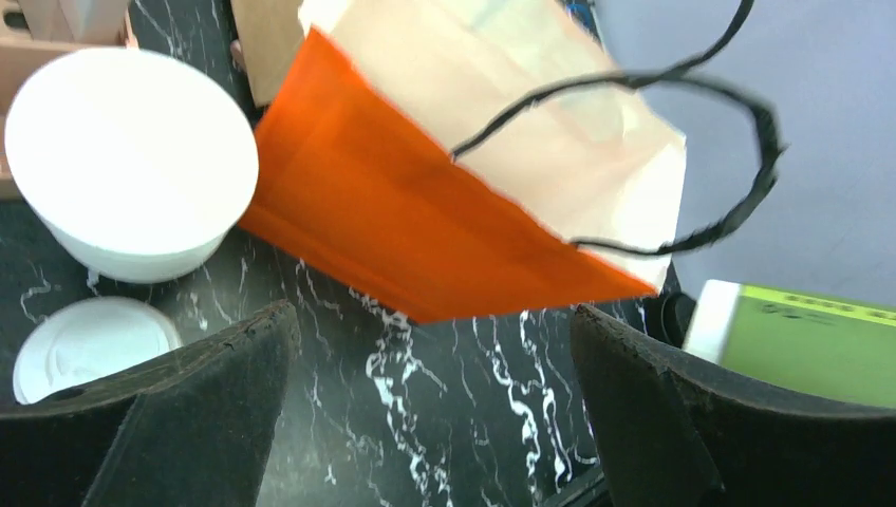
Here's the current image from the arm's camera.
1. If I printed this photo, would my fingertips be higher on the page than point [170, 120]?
no
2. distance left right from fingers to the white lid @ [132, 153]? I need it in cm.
12.3cm to the left
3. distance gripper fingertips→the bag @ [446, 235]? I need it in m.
roughly 0.111m
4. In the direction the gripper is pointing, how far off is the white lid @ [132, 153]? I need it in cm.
roughly 6.8cm
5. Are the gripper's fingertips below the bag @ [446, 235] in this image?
yes
